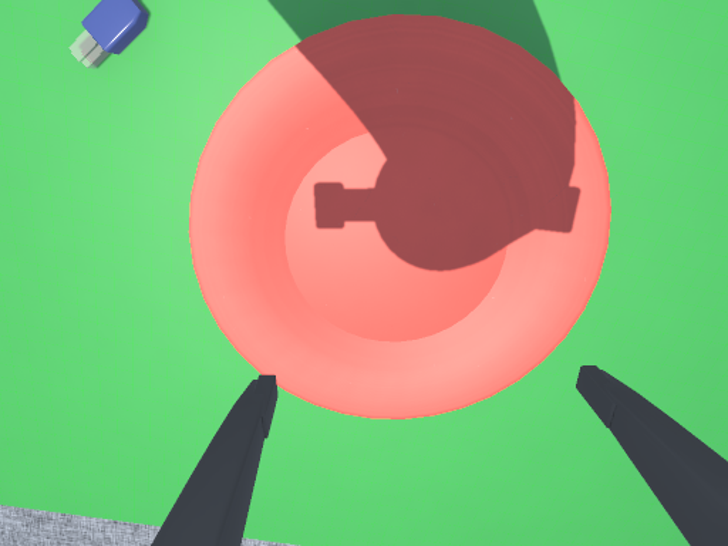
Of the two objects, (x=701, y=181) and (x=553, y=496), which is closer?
(x=701, y=181)

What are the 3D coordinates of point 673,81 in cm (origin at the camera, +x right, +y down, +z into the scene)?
(17.2, -10.6, 22.4)

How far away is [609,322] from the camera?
282 mm

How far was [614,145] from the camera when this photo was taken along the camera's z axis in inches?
9.33

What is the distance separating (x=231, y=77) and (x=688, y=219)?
0.289m

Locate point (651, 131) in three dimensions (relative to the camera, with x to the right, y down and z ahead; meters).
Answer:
(0.167, -0.082, 0.234)

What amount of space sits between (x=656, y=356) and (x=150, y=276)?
14.14 inches

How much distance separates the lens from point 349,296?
0.883 feet

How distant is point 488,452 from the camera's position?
327mm

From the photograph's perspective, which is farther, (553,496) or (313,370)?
(553,496)

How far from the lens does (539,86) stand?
0.206 metres

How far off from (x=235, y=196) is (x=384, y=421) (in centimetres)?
20.1

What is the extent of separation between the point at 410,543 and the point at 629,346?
0.843 feet

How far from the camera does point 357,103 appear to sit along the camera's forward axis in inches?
8.63

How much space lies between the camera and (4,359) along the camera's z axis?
291 mm

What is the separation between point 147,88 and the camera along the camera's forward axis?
0.225 metres

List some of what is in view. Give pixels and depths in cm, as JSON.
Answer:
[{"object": "plug", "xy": [108, 30], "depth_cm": 20.3}, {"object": "plate", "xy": [400, 216], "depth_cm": 24.9}]
